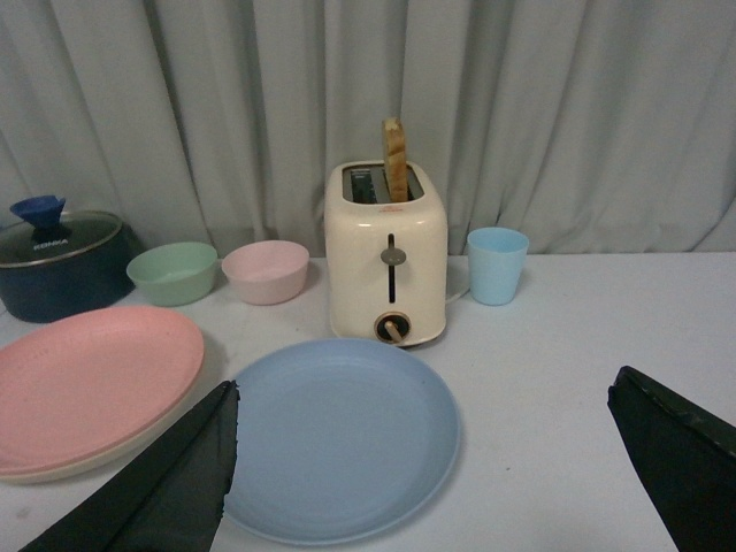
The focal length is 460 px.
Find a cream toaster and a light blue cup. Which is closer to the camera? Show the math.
Cream toaster: pixel (386, 246), depth: about 44.7 cm
Light blue cup: pixel (491, 242), depth: about 61.2 cm
Compare the depths: 44.7 < 61.2
Closer: cream toaster
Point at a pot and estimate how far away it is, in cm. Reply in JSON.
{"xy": [64, 259], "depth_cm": 55.8}
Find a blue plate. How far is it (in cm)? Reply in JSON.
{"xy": [349, 422], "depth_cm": 42.8}
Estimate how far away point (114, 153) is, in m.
0.605
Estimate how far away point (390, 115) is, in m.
0.595
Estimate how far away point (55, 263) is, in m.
0.554
